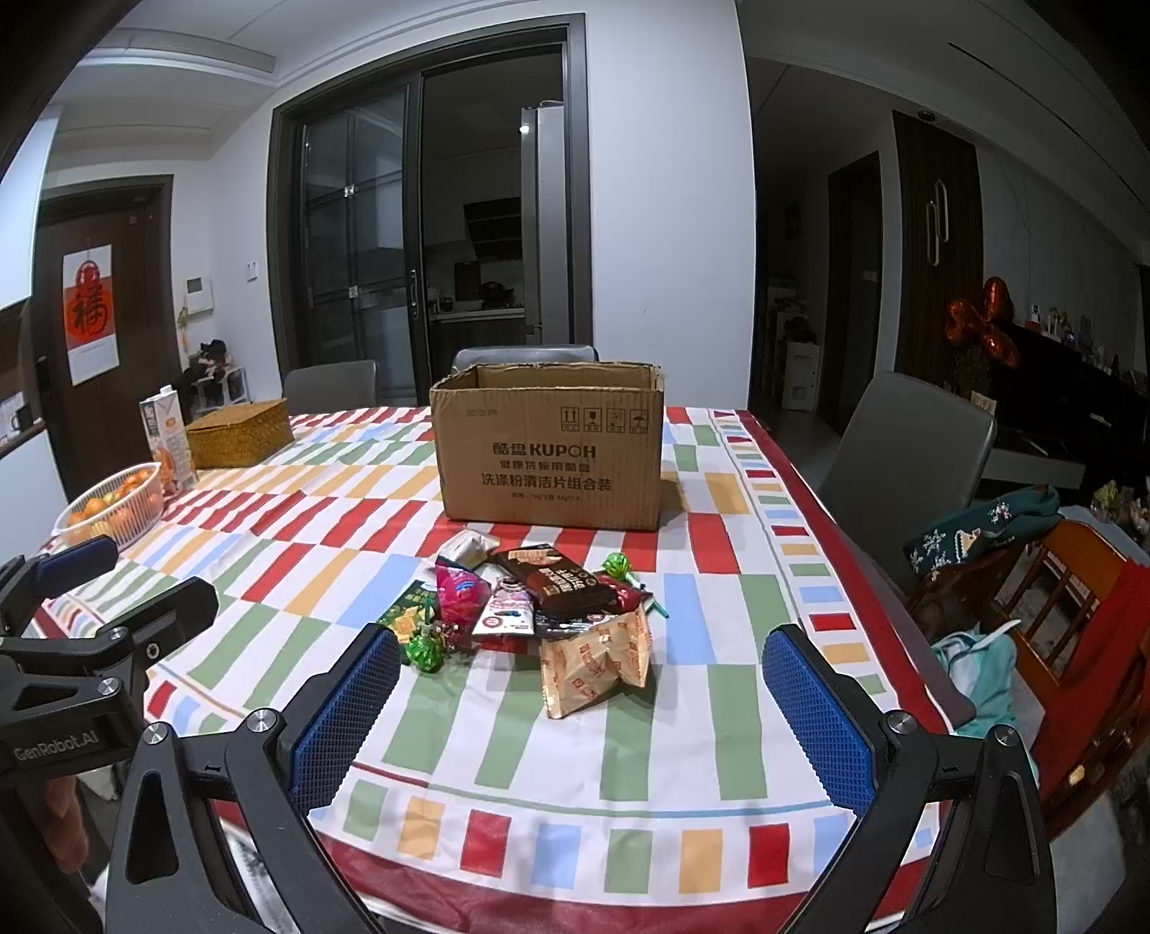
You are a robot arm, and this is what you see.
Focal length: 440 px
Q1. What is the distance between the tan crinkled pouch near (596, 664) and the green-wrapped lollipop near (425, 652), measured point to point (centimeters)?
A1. 12.4 cm

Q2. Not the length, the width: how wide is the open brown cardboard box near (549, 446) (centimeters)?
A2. 23.4 cm

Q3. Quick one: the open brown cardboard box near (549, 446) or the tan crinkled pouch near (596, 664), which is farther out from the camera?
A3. the open brown cardboard box

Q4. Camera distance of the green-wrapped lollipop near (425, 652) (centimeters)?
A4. 29.1 cm

